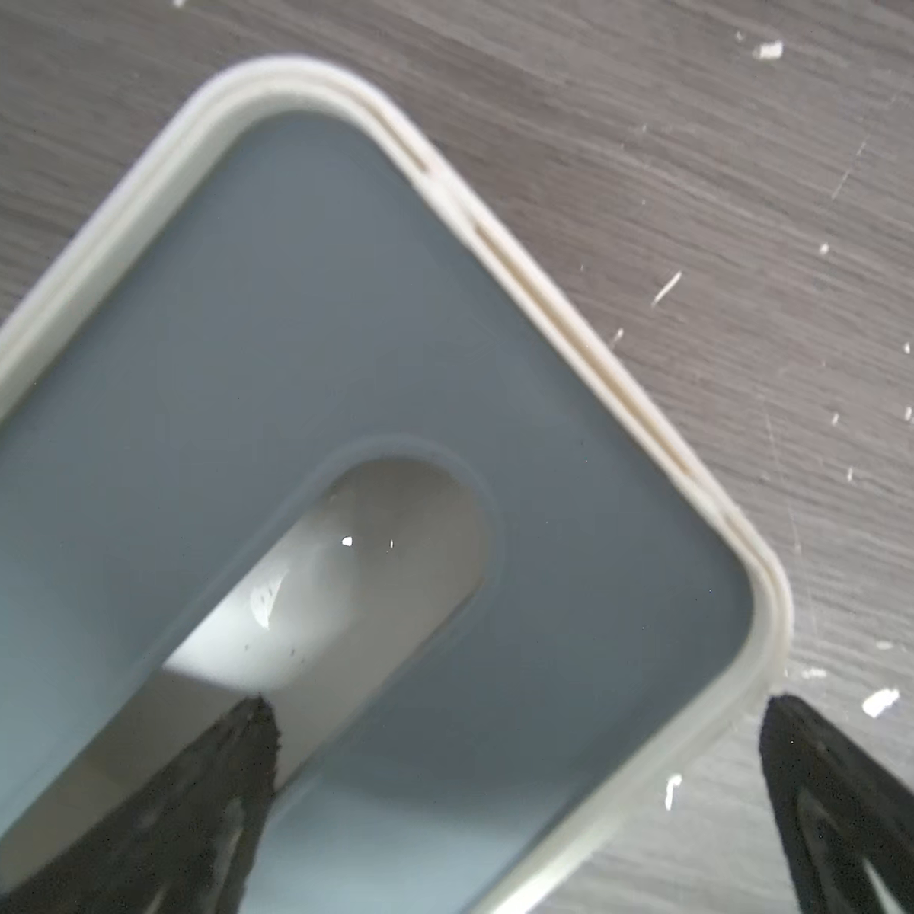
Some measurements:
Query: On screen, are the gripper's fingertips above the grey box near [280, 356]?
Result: No.
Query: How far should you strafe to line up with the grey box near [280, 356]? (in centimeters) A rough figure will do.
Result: 3 cm to the left.
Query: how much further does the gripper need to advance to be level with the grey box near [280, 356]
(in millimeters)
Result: 6 mm.
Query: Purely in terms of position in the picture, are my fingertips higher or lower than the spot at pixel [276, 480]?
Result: Lower.
